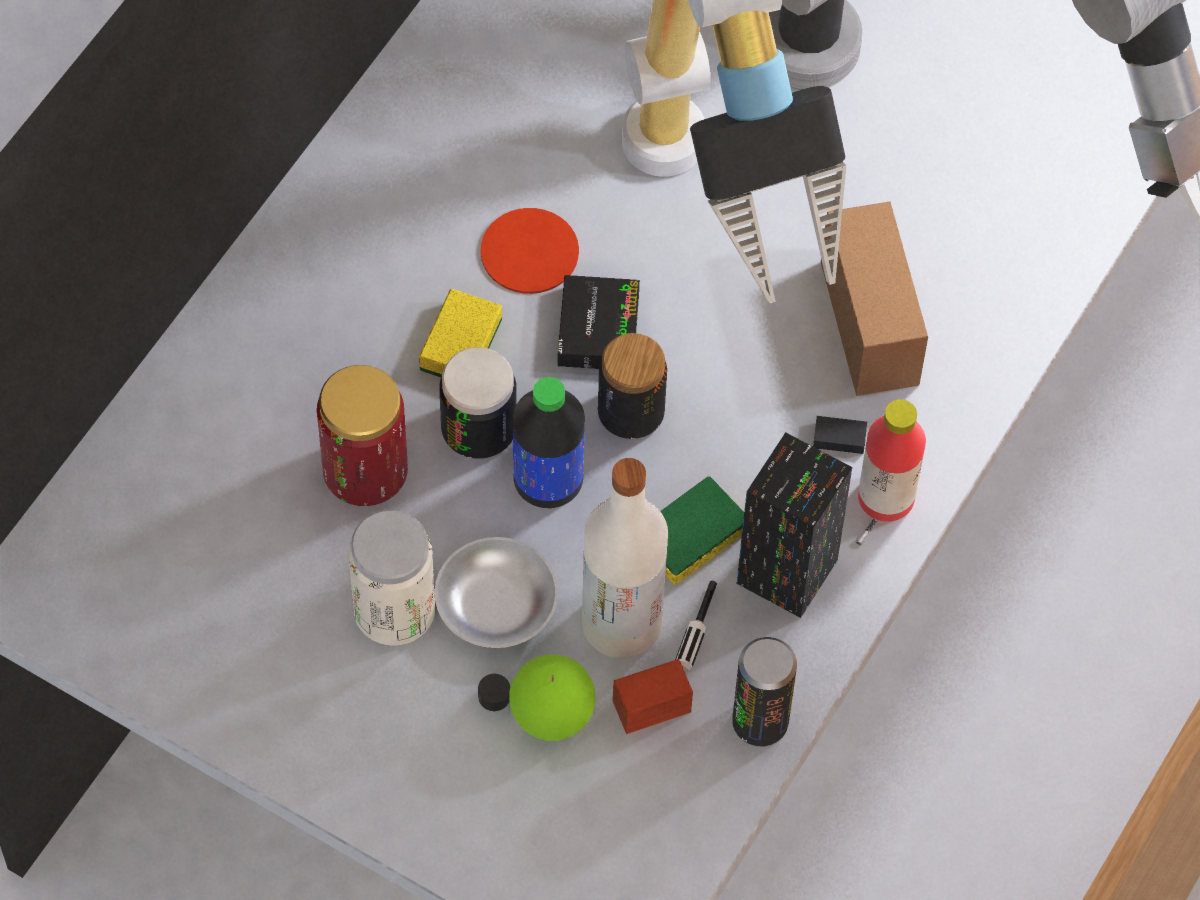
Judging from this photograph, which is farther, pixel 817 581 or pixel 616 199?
pixel 616 199

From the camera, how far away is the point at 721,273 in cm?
375.7

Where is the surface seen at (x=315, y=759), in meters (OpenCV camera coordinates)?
(-0.265, 0.288, 3.497)

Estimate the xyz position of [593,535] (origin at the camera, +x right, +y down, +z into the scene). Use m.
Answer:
(-0.006, 0.077, 3.388)

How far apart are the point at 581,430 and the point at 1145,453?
3.578ft

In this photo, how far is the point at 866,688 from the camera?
13.949 feet

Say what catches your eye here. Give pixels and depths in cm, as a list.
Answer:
- block (840, 434): 365.4 cm
- box (793, 524): 342.6 cm

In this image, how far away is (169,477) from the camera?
3.64 meters

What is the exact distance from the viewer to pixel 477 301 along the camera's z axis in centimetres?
370.5

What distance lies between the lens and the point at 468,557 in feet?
11.75

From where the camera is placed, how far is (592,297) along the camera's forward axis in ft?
12.18

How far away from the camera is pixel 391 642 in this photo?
3.54 m

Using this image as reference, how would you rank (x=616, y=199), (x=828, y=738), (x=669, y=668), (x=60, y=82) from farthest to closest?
(x=828, y=738) → (x=616, y=199) → (x=669, y=668) → (x=60, y=82)

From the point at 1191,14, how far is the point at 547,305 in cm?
76.0

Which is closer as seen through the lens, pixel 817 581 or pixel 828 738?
pixel 817 581

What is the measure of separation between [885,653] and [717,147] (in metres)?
1.16

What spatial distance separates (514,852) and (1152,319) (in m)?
1.38

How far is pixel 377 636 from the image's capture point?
11.605 ft
